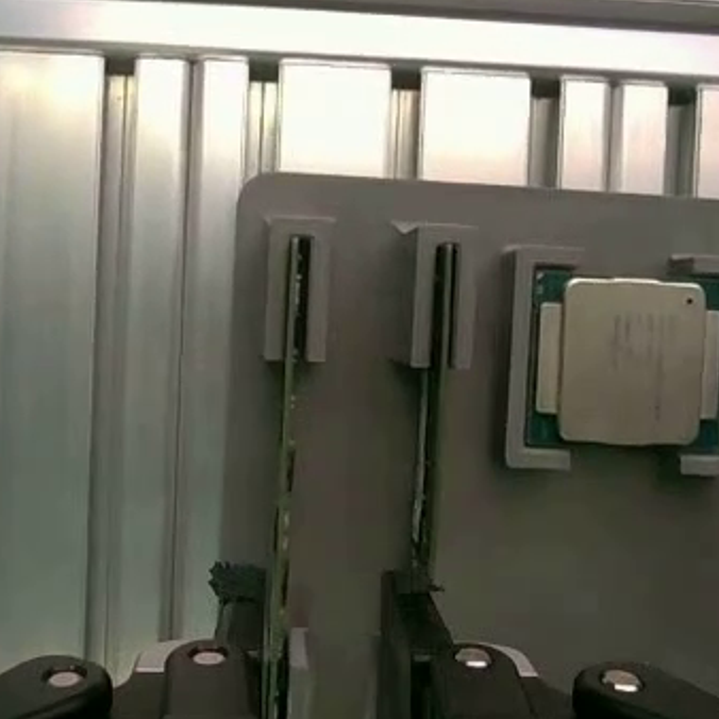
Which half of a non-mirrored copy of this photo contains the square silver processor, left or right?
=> right
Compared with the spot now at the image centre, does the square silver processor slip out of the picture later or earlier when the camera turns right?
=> later
